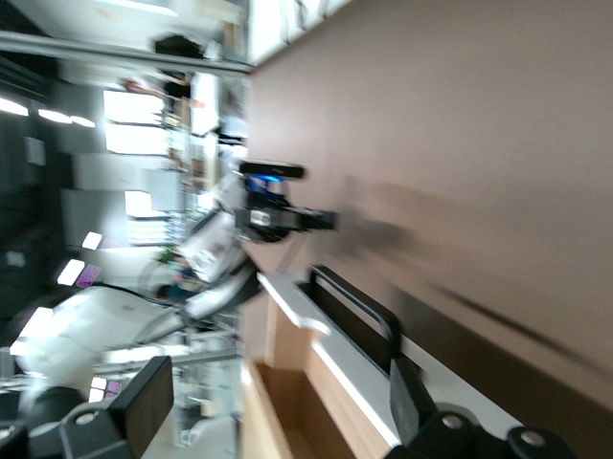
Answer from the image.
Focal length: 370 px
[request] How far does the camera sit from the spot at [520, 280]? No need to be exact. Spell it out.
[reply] Thirty-two centimetres.
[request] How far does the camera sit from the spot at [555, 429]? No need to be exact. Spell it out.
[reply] Twenty-nine centimetres.
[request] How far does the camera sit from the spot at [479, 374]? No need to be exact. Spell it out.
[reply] Thirty-six centimetres.
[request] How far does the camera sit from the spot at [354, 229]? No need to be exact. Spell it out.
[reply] Sixty centimetres.
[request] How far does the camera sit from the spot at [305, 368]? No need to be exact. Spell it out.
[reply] Fifty-two centimetres.
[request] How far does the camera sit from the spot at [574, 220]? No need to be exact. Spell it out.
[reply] Twenty-seven centimetres.
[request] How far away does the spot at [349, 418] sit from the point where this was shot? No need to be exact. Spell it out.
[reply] Forty centimetres.
